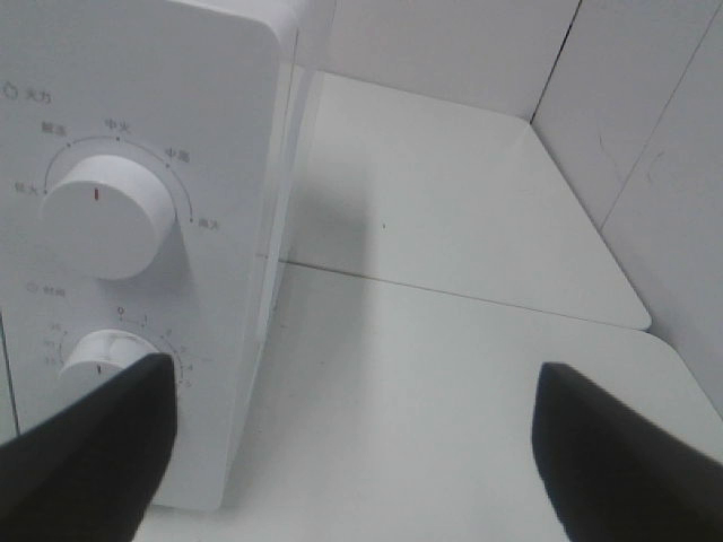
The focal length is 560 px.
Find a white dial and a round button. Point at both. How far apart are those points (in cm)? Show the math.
White dial: pixel (104, 352), depth ≈ 21.2 cm
Round button: pixel (109, 215), depth ≈ 17.7 cm
Gap across the image ≈ 5.2 cm
Depth gap = 21.2 - 17.7 = 3.5 cm
Distance = √(gap across the image² + depth gap²) = √(5.2² + 3.5²) = 6.3 cm
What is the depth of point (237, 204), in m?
0.19
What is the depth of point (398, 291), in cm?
49.9
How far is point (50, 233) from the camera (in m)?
0.18
